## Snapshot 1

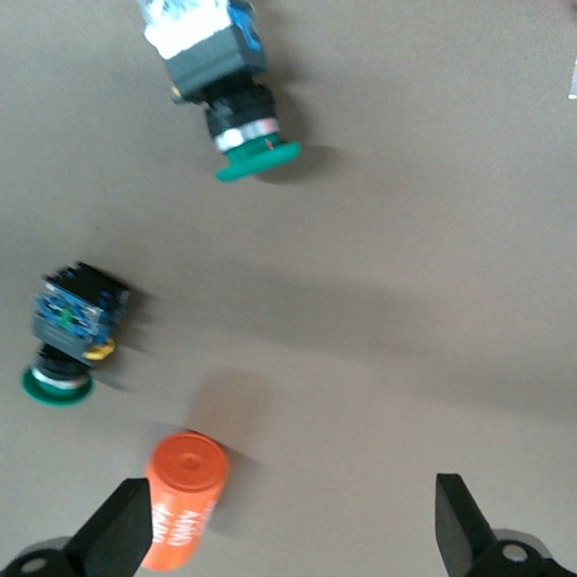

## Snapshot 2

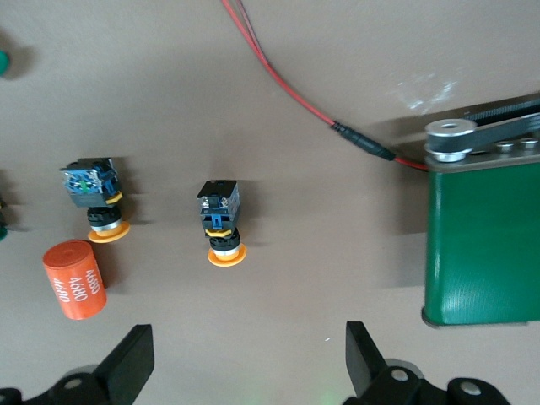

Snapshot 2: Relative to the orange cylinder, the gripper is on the right.
